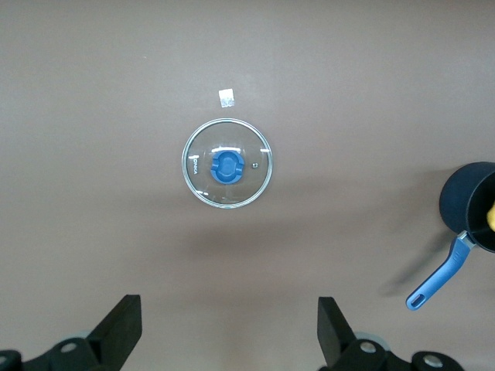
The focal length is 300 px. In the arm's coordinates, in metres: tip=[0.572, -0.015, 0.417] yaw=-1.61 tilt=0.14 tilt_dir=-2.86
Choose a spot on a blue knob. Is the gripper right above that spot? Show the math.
Blue knob: at (227, 165)
Going straight down, the gripper lands at: (234, 178)
Offset right in the picture: about -0.012 m
Offset up in the picture: about 0.022 m
Picture right, in the arm's axes = (cos(yaw), sin(yaw)) = (cos(-1.61), sin(-1.61)) = (-0.039, -0.999)
Picture up, in the arm's axes = (-sin(yaw), cos(yaw)) = (0.999, -0.039)
Move = offset right * picture right + offset up * picture up = -0.012 * (-0.039, -0.999) + 0.022 * (0.999, -0.039) = (0.022, 0.011) m
Goal = tip + move = (0.572, -0.015) + (0.022, 0.011) = (0.594, -0.004) m
Length of the move = sqrt(0.022^2 + 0.011^2) = 0.025 m
Lined up (within 0.02 m)? 0.025 >= 0.02, so no
